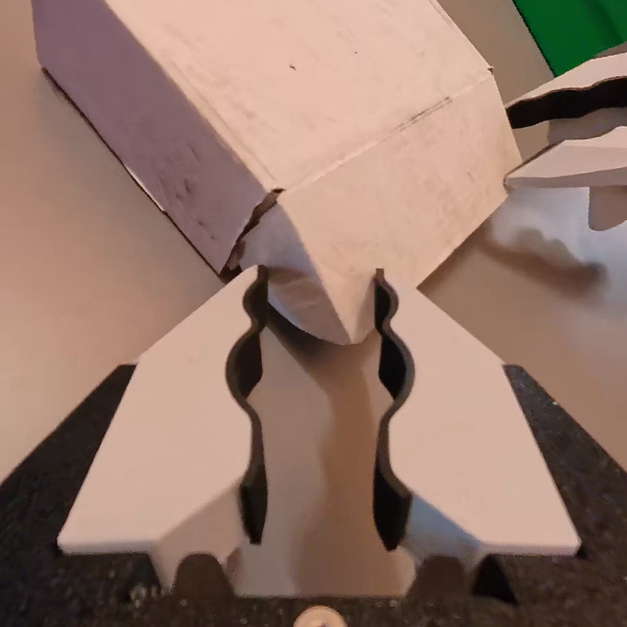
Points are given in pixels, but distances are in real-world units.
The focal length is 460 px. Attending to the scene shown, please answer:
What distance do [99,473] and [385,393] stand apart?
0.420 feet

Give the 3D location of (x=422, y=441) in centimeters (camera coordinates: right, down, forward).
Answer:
(1.9, 2.2, 7.8)

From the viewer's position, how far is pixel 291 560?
0.470 ft

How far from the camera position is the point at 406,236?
0.545 feet

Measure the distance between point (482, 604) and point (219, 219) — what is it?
5.04 inches

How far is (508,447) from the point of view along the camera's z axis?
76 mm

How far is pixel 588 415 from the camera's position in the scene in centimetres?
23.1

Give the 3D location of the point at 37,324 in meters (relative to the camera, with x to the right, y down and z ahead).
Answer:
(-0.082, 0.004, 0.141)

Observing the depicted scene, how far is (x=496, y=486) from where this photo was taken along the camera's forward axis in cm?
7.0

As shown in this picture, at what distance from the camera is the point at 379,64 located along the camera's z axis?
0.588 ft

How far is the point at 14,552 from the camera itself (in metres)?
0.062

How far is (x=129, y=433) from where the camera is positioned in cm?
8.0

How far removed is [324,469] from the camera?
0.160 m

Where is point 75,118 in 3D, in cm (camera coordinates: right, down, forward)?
(-8.7, -7.1, 17.4)
